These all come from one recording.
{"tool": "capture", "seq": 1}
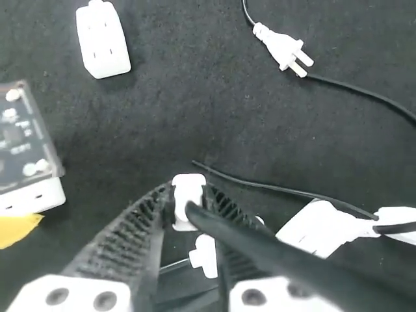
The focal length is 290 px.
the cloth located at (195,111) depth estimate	8.8in
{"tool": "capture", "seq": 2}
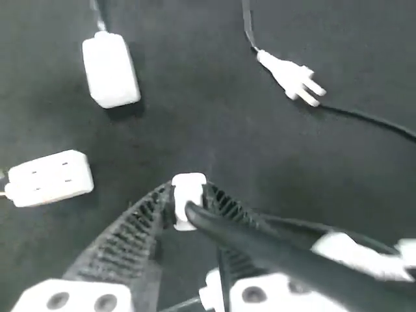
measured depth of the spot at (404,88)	8.7in
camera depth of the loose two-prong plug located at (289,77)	8.5in
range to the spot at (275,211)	8.2in
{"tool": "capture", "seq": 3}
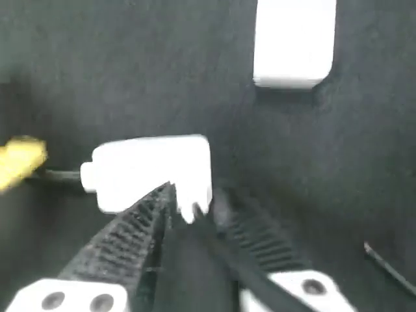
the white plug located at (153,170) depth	5.1in
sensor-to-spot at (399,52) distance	5.2in
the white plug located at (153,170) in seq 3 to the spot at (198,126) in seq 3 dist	1.2in
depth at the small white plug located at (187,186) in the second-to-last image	5.0in
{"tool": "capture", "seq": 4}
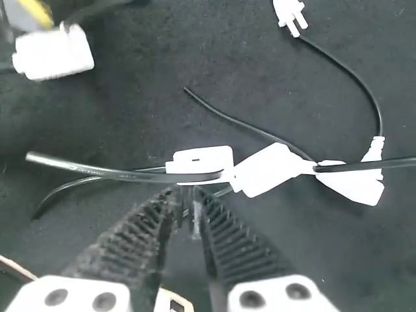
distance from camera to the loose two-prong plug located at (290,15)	9.5in
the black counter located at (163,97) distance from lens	9.9in
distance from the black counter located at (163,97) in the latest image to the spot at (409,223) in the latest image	10.3in
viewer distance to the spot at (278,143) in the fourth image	10.2in
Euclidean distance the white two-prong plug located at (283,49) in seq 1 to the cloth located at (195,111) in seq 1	3.1in
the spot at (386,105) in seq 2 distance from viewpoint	8.7in
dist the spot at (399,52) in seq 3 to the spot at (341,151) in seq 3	2.0in
